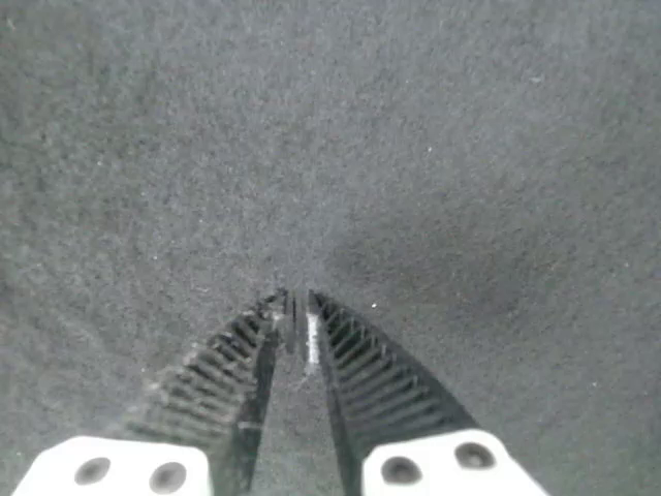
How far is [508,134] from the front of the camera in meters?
0.122

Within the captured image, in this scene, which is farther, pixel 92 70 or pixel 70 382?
pixel 70 382

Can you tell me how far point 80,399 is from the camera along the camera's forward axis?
15.8 centimetres

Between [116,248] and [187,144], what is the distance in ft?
0.127

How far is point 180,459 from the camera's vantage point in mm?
74

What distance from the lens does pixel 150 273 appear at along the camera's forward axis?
0.139m

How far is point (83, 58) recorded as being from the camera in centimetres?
11.5

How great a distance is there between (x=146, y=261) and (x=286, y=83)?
6.5 centimetres

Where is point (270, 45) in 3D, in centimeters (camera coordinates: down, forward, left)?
(-4.7, 11.4, 1.3)

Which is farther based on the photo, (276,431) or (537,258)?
(276,431)

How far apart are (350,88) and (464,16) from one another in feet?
0.102

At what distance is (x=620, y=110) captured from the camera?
0.393 feet

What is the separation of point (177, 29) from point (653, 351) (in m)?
0.166

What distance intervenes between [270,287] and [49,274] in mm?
65

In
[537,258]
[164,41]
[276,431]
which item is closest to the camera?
[164,41]

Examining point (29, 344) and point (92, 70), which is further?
point (29, 344)

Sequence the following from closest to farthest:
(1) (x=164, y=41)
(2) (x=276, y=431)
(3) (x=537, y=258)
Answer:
(1) (x=164, y=41) < (3) (x=537, y=258) < (2) (x=276, y=431)

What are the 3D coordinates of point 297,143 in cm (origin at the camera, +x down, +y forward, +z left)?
(-2.6, 12.3, 0.7)

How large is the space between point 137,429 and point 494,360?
109mm

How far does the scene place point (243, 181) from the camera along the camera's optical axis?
12.7cm

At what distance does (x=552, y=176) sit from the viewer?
0.415ft

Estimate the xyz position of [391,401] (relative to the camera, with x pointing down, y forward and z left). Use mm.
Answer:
(31, 92, -13)

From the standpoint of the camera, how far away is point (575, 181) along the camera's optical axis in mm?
127
